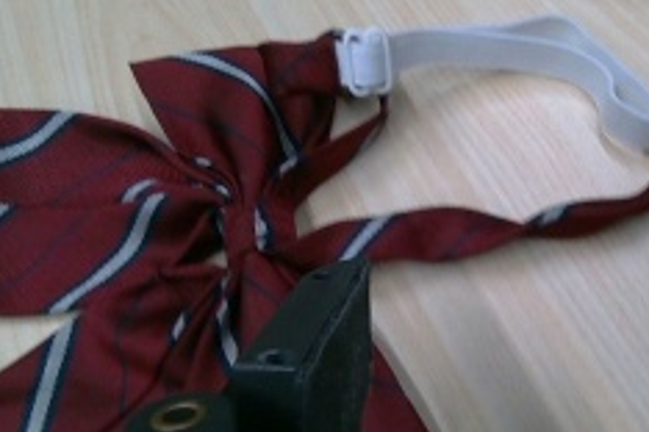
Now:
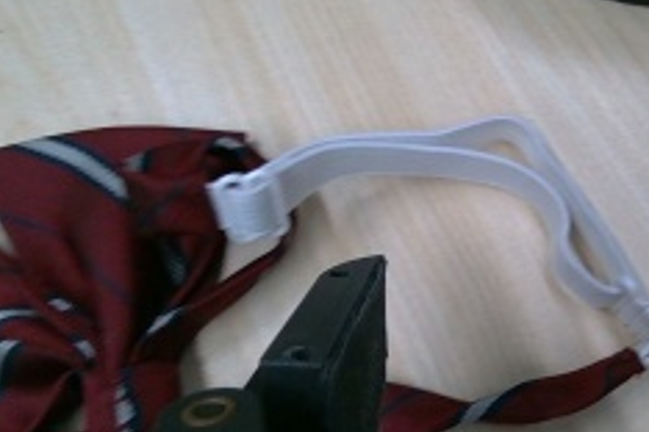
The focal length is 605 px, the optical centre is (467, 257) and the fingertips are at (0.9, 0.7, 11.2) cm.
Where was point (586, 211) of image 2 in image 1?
[626, 75]
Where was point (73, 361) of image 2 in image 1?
[215, 198]
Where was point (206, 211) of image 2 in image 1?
[331, 65]
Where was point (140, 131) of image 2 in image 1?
[262, 46]
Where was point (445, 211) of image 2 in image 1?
[509, 96]
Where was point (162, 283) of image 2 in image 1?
[287, 140]
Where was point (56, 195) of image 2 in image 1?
[199, 89]
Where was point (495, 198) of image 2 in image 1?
[548, 84]
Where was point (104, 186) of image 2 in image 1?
[239, 79]
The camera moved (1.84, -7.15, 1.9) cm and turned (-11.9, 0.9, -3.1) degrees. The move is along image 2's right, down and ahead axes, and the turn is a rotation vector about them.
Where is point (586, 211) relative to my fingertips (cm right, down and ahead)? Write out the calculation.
Match in image 1: (626, 75)
Lens distortion: small
With the camera's turn undone = (626, 75) rotated by (11.9, -0.9, 3.1) degrees = (644, -62)
Parallax in y = -62 − 211 = -273 px
Pixels from centre = -62 − 257 = -319 px
Depth = (focal length × move down − pixels from centre × move ahead) ÷ parallax = (605 × (-7.15) − (-319) × 1.9) ÷ (-273) = (-4325.75 − (-606.1)) ÷ (-273) = -3719.65 ÷ (-273) = 13.6 cm
Right of the camera = (x − centre x) × depth ÷ focal length = (586 − 467) × 13.6 ÷ 605 = 2.7 cm
Down from the camera = (y − centre y) × depth ÷ focal length = (211 − 257) × 13.6 ÷ 605 = -1.0 cm
From the fingertips = (right, down, depth) − fingertips = (2.7, -1.0, 13.6) − (0.9, 0.7, 11.2) = (1.8, -1.7, 2.4) cm
Would the fingertips close on that exact spot? no
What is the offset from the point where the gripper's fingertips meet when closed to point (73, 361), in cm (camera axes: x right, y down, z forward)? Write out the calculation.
Match in image 1: (215, 198)
Lens distortion: small
With the camera's turn undone = (215, 198) rotated by (11.9, -0.9, 3.1) degrees = (199, 51)
Parallax in y = 51 − 361 = -310 px
Pixels from centre = 51 − 257 = -206 px
Depth = (focal length × move down − pixels from centre × move ahead) ÷ parallax = (605 × (-7.15) − (-206) × 1.9) ÷ (-310) = (-4325.75 − (-391.4)) ÷ (-310) = -3934.35 ÷ (-310) = 12.7 cm
Right of the camera = (x − centre x) × depth ÷ focal length = (73 − 467) × 12.7 ÷ 605 = -8.3 cm
Down from the camera = (y − centre y) × depth ÷ focal length = (361 − 257) × 12.7 ÷ 605 = 2.2 cm
From the fingertips = (right, down, depth) − fingertips = (-8.3, 2.2, 12.7) − (0.9, 0.7, 11.2) = (-9.2, 1.5, 1.5) cm
Would the fingertips close on that exact spot? no
